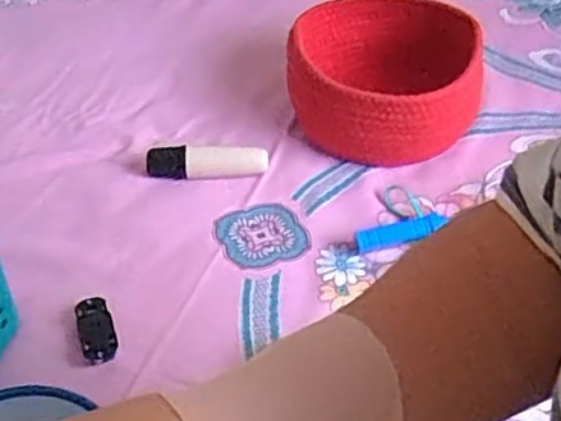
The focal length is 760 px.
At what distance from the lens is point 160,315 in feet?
2.332

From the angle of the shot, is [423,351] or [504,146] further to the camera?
[504,146]

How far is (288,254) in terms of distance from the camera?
0.759 m

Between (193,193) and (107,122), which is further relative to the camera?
(107,122)

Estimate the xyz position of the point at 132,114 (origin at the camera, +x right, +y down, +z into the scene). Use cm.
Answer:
(-18.3, -11.8, 91.6)

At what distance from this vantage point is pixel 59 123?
0.911m

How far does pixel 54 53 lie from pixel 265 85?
1.020 feet

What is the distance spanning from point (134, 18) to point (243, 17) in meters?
0.163

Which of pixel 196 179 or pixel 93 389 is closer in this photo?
pixel 93 389

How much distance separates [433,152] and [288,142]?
15.7cm

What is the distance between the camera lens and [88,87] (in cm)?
96.1

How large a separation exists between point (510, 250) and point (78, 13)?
0.882 metres

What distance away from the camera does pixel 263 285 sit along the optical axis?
2.413ft

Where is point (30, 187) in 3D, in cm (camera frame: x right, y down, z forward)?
(-27.9, -2.4, 81.8)

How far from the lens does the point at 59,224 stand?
2.574 ft

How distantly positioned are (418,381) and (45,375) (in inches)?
15.30

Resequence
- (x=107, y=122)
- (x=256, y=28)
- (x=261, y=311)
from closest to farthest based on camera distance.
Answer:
1. (x=261, y=311)
2. (x=107, y=122)
3. (x=256, y=28)

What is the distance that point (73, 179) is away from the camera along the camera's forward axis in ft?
2.731

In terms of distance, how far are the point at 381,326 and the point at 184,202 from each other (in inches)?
18.21

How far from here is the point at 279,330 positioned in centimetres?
71.0

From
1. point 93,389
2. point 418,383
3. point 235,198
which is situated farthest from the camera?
point 235,198

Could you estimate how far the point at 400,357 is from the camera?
0.376 meters

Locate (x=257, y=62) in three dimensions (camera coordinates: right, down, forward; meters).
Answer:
(-0.030, -0.195, 0.986)
